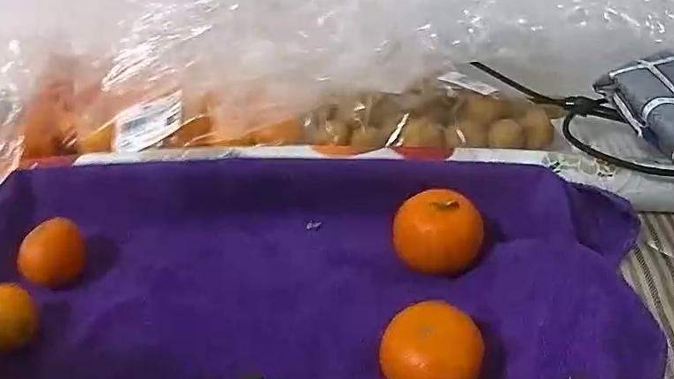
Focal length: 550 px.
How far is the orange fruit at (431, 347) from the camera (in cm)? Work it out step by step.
Real size: about 3.8 cm
Endpoints: (379, 353), (482, 343)
Size in the image = sqrt((482 - 379)^2 + (353 - 343)^2) = 103 px
Distance from the camera = focal length * real size / size in the image = 550 * 3.8 / 103 = 20.3 cm
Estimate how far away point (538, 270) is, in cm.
22.7
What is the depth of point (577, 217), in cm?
25.2
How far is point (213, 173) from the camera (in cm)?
28.4
